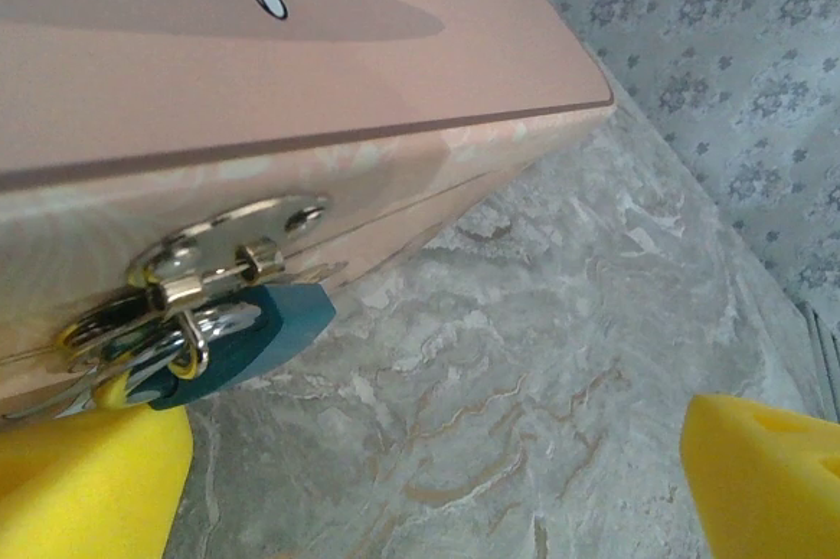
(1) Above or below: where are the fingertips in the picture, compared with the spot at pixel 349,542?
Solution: above
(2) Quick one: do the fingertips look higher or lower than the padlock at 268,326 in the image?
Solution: lower
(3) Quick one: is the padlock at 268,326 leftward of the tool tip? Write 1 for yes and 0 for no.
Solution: 1
